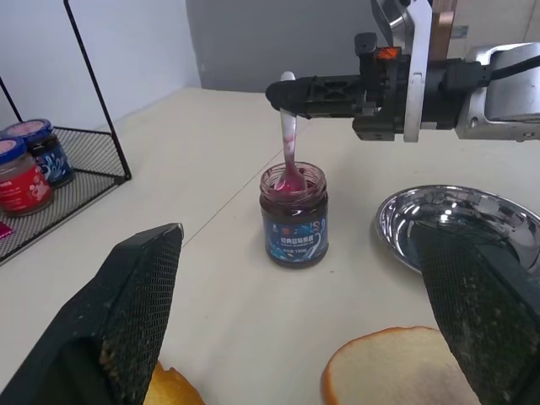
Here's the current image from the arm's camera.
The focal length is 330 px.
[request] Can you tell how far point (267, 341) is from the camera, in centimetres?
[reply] Maybe 23.5cm.
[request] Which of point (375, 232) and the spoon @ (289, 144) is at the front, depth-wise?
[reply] The spoon @ (289, 144) is the nearer one.
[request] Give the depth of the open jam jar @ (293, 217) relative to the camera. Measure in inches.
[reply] Looks like 9.9in.
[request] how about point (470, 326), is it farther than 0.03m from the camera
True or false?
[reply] true
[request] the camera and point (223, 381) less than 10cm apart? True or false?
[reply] false
